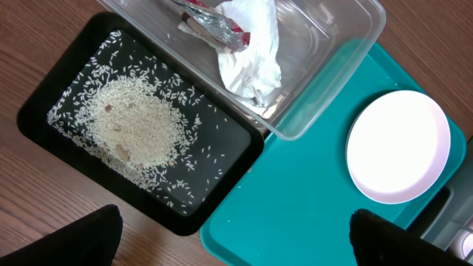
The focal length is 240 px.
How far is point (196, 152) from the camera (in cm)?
36.0
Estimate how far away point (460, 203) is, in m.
0.384
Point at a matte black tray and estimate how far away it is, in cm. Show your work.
Pixel: (235, 140)
Endpoints: (56, 63), (224, 195)
Apparent size = √((224 − 56)² + (195 − 63)²) = 214 px
Actual size ≈ 29.6 cm
Distance from the camera = focal length × actual size ÷ apparent size = 240 × 29.6 ÷ 214 = 33.2 cm
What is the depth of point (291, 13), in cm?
34.5
